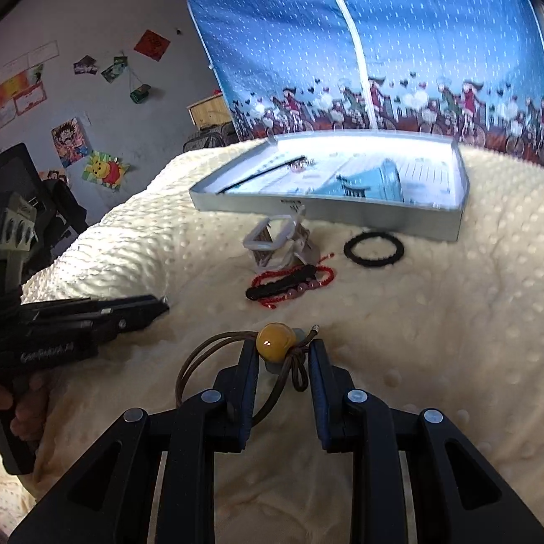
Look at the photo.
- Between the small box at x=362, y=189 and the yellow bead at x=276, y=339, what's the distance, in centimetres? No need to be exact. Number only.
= 20
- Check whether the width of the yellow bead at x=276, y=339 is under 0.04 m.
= Yes
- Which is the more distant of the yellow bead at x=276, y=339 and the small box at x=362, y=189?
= small box
